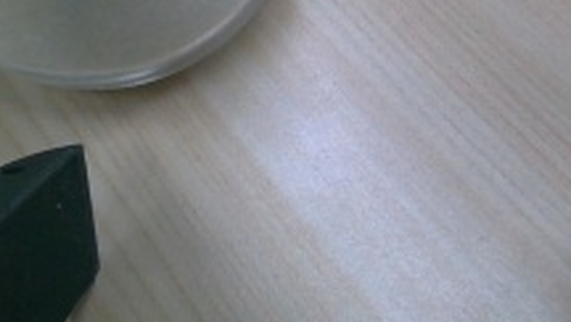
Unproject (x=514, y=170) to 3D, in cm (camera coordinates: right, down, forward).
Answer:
(5.4, 0.2, 13.3)

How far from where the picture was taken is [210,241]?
130 mm

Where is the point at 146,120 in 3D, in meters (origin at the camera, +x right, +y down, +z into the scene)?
(-0.034, -0.010, 0.144)

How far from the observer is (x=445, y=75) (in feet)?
0.47

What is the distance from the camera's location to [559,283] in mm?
123

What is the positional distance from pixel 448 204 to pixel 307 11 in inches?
2.54

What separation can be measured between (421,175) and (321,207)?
25 mm

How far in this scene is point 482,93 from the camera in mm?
142

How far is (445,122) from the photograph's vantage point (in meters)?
0.14

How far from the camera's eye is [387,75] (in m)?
0.15

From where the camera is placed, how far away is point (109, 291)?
0.413ft

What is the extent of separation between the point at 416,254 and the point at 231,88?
61 mm

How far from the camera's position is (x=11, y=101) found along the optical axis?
0.488 feet

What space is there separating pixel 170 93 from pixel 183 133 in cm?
1.3

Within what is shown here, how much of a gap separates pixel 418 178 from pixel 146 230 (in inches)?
2.50

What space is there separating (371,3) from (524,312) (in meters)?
0.09

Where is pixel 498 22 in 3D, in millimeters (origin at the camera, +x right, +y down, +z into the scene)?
(58, -38, 151)

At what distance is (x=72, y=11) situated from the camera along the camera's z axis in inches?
4.76
